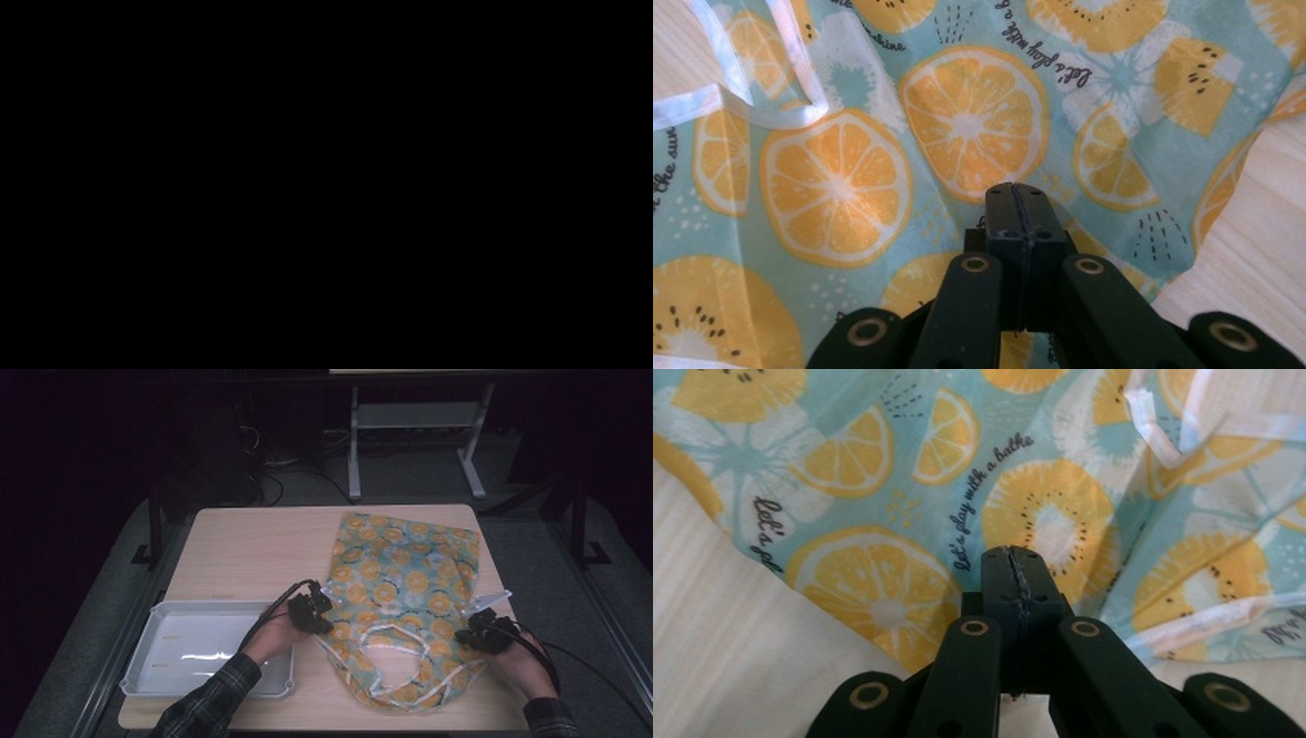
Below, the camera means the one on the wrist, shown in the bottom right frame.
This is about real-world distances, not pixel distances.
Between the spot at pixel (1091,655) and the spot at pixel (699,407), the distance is 114 millimetres.
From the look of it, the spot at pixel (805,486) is 93 millimetres from the camera.
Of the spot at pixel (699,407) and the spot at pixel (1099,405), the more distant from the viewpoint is the spot at pixel (1099,405).
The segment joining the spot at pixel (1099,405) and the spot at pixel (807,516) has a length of 111 millimetres.
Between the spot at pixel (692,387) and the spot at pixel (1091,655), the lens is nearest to the spot at pixel (1091,655).
